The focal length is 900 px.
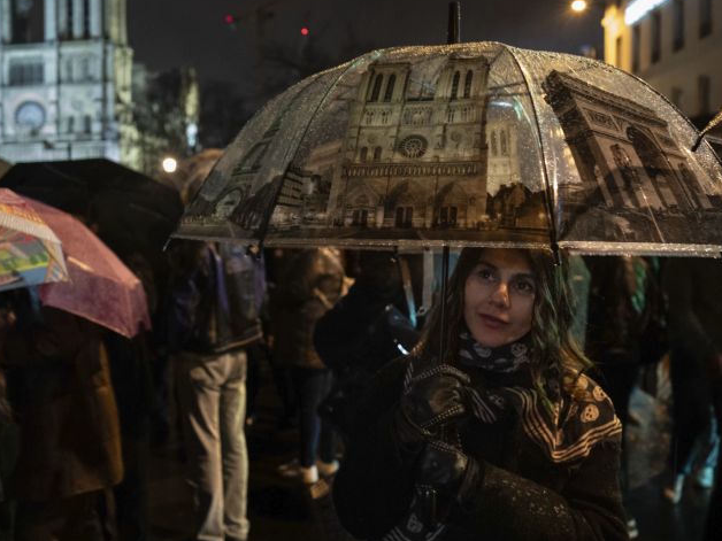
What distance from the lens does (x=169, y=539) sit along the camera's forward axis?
6.06 meters

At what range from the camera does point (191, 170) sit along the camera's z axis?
777cm

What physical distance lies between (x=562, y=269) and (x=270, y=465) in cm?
585

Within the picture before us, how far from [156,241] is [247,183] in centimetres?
490

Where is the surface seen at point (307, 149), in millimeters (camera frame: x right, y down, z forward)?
(-140, -315, 2348)

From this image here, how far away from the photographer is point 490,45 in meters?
2.37

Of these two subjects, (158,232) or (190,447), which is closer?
(190,447)

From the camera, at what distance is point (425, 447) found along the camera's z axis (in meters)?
2.21

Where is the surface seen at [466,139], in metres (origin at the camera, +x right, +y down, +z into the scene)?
(0.25, -0.32, 2.20)

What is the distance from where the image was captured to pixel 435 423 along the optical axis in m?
2.17

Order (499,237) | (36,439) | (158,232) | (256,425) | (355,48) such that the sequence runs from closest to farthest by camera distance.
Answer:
(499,237)
(36,439)
(158,232)
(256,425)
(355,48)

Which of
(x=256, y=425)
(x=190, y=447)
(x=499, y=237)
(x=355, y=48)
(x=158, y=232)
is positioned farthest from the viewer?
(x=355, y=48)

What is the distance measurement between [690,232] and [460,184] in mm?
604

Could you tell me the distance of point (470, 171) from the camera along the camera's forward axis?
2.17m

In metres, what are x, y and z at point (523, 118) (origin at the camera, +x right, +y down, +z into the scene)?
(0.40, -0.37, 2.22)

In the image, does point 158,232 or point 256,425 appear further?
point 256,425

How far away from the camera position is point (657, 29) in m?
34.5

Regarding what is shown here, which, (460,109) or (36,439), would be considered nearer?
(460,109)

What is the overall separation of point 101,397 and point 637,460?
544cm

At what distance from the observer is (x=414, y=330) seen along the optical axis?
3.76 meters

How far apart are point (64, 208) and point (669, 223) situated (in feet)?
19.1

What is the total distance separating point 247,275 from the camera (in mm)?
5800

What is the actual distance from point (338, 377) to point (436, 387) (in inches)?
106
